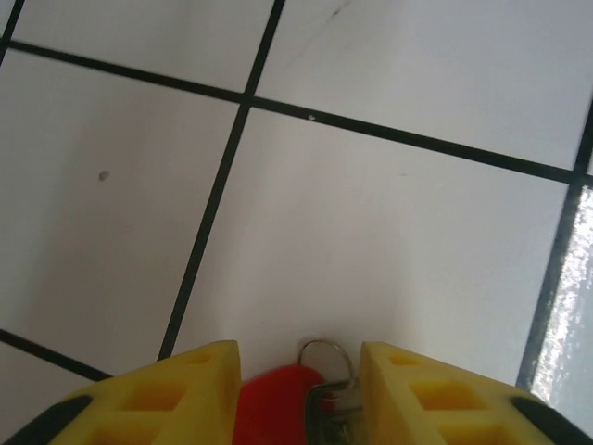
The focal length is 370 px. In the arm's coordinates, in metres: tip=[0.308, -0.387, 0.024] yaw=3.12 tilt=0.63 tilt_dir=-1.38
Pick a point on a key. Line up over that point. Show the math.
Key: at (273, 408)
Where the gripper would land: (306, 348)
Error right in the picture ≈ -0.009 m
Error up in the picture ≈ -0.015 m
Picture right, in the arm's axes = (cos(yaw), sin(yaw)) = (cos(3.12), sin(3.12)) = (-1.000, 0.022)
Picture up, in the arm's axes = (-sin(yaw), cos(yaw)) = (-0.022, -1.000)
Move = error right × picture right + error up × picture up = -0.009 × (-1.000, 0.022) + (-0.015) × (-0.022, -1.000) = (0.009, 0.015) m
Goal = tip + move = (0.308, -0.387) + (0.009, 0.015) = (0.317, -0.372) m
Length of the move = √(0.009² + 0.015²) = 0.017 m
Lined up before the move (within 0.02 m)? 0.017 < 0.02, so yes
